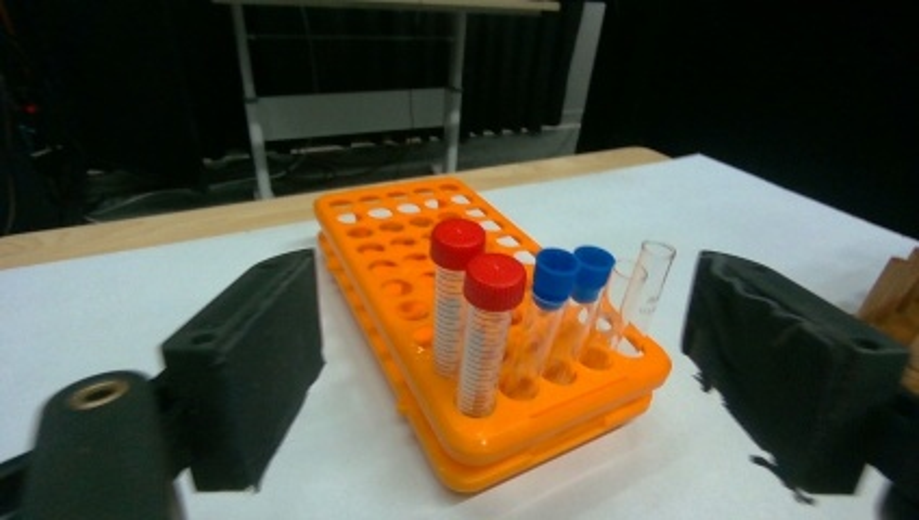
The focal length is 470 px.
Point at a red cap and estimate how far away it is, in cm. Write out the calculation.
Position in the image: (495, 274)
Opposite edges: (464, 282), (525, 282)
Size in pixels = 525 - 464 = 61 px
Actual size ≈ 2.0 cm
Distance from the camera = focal length · actual size / size in pixels = 470 · 2.0 / 61 = 15.4 cm
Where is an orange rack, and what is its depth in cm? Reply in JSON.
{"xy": [378, 219], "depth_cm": 33.4}
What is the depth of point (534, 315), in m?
0.18
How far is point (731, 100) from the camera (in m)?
1.11
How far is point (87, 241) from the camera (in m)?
0.39
